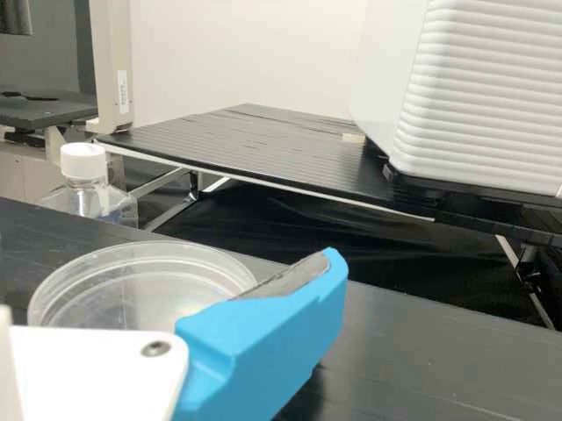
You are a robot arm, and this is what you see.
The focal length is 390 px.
Which lies at a shorter distance from the camera: the point at (x=306, y=59) or the point at (x=507, y=98)? Answer: The point at (x=507, y=98)
what is distance of the point at (x=19, y=224) to the camera Answer: 254 mm
camera to the point at (x=436, y=39) longer than camera to the point at (x=386, y=322)? Answer: Yes
Looking at this photo, what's the depth of the point at (x=414, y=334)? Answer: 204 mm
What distance is the point at (x=339, y=63) from the camera at? Answer: 1018 mm
What's the spatial distance between the point at (x=306, y=59) and the point at (x=436, y=39)? Answer: 794 mm
